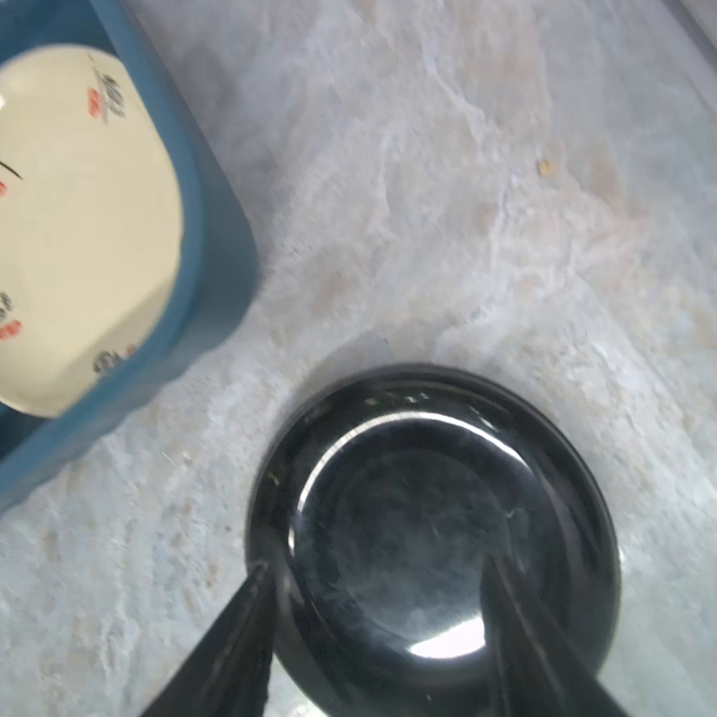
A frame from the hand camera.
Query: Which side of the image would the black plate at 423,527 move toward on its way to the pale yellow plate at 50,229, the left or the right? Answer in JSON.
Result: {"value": "left"}
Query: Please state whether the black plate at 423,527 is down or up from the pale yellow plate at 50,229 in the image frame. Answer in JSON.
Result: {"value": "down"}
